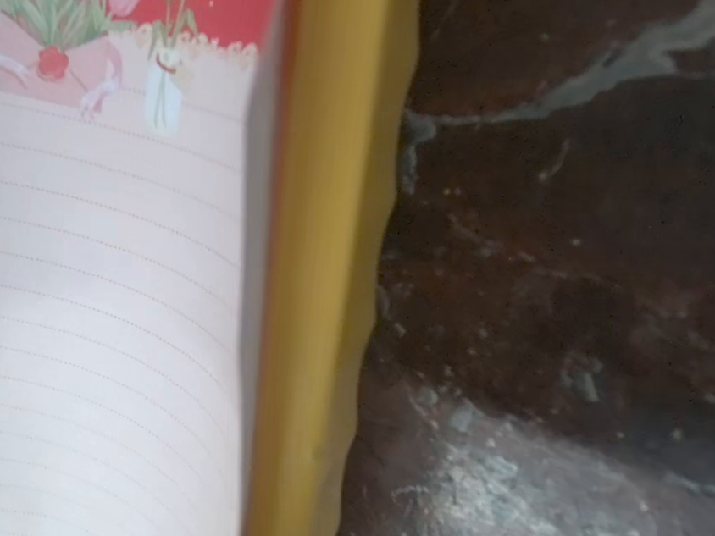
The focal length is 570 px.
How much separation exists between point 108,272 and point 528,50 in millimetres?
101

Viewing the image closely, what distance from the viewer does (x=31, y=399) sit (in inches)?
5.80

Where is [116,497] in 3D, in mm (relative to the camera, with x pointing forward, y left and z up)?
(148, 68, -61)

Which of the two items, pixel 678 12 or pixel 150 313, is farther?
pixel 150 313

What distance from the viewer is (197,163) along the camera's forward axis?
0.13 metres

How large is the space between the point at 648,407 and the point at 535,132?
0.05 meters

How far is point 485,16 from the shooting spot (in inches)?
4.93

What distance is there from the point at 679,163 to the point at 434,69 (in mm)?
45

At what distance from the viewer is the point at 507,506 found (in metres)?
0.14

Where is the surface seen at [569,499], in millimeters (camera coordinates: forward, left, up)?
(133, -42, -45)

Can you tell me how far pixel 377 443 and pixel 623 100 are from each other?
80 millimetres

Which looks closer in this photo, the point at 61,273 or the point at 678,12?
the point at 678,12

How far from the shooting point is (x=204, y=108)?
0.415ft

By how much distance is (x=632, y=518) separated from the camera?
130 mm

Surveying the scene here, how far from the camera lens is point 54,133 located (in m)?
0.14

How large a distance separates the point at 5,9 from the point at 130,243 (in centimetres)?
6.1

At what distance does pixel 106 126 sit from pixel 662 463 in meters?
0.14

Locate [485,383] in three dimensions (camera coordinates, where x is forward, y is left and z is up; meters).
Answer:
(0.135, -0.026, -0.024)

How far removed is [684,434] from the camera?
12.5 centimetres

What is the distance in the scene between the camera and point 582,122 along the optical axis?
0.12 metres
